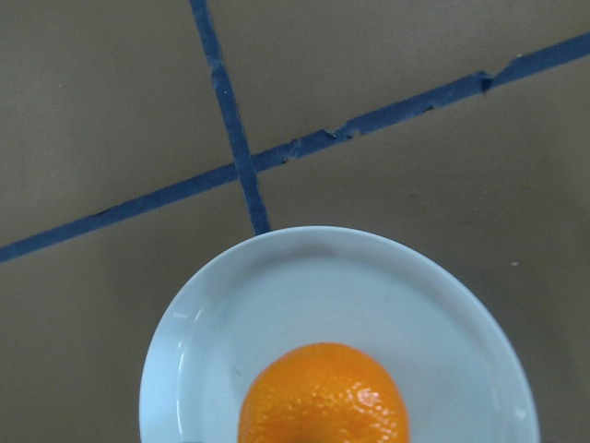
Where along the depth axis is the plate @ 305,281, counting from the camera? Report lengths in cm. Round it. 22 centimetres
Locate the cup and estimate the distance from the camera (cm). Can't see any cup
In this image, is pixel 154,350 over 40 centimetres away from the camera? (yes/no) No
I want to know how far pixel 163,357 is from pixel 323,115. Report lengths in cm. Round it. 15 centimetres
